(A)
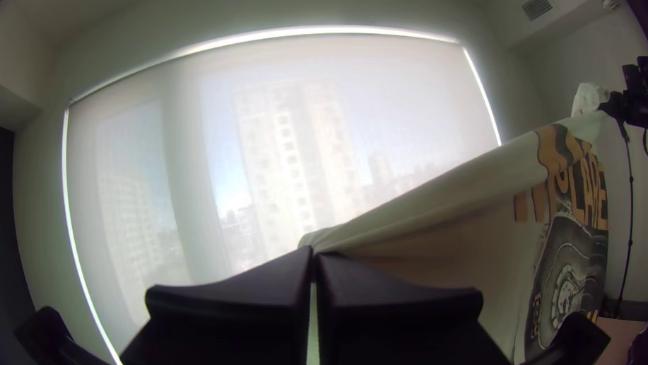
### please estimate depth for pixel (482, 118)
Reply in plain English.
Somewhere near 37.4 inches.

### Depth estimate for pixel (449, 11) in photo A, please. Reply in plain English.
39.4 inches or so.

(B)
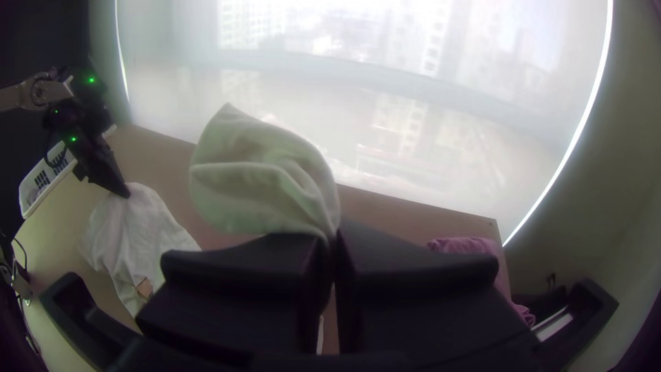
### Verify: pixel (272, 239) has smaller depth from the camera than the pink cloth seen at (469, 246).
yep

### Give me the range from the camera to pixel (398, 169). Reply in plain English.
It's about 26.8 inches away.

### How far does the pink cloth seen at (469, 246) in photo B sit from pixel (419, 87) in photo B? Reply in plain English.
Looks like 15.0 inches.

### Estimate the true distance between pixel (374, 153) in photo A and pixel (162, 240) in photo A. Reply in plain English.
Roughly 29.7 inches in a straight line.

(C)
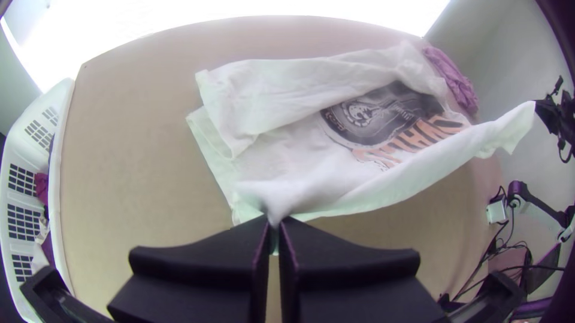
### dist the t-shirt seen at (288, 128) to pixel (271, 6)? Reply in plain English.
Roughly 22.7 inches.

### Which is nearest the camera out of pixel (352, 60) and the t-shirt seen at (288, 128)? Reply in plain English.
I'd say the t-shirt seen at (288, 128).

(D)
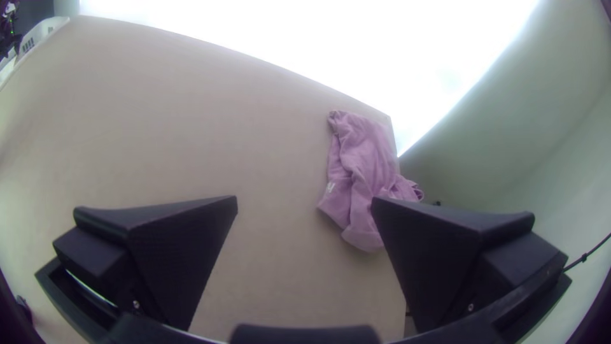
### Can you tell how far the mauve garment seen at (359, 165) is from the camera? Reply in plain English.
I'd say 14.2 inches.

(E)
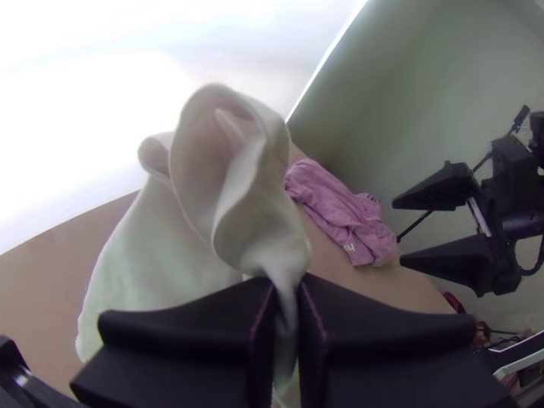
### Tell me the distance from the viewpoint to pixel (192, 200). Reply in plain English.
Roughly 4.1 inches from the viewpoint.

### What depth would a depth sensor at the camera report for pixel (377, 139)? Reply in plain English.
I'd say 66.3 inches.

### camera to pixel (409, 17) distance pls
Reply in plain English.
It's about 38.1 inches away.

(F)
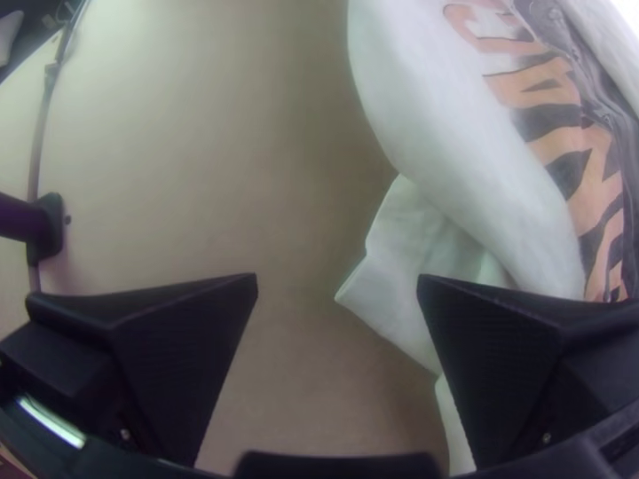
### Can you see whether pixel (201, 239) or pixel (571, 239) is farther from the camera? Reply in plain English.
Pixel (201, 239), by depth.

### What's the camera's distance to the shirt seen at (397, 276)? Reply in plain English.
Approximately 5.2 inches.

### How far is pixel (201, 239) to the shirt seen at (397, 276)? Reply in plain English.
Straight line: 4.0 inches.

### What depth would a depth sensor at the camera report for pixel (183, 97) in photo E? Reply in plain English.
It's roughly 22.2 inches from the lens.

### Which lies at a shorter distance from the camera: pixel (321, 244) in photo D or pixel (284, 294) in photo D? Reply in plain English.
The closer one is pixel (284, 294) in photo D.

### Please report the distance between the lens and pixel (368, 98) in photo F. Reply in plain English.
4.5 inches, roughly.

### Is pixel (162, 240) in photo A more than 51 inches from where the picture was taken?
nope

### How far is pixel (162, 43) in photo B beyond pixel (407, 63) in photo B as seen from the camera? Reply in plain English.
Pixel (162, 43) in photo B is 6.0 inches farther back.

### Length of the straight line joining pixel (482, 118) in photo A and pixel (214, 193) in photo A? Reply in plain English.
Roughly 45.8 inches.

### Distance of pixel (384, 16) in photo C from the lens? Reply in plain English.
Looks like 25.8 inches.

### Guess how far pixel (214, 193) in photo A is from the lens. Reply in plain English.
Close to 27.2 inches.

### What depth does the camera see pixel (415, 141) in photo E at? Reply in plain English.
59.4 inches from the camera.

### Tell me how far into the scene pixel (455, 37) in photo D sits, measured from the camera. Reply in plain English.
Maybe 20.3 inches.

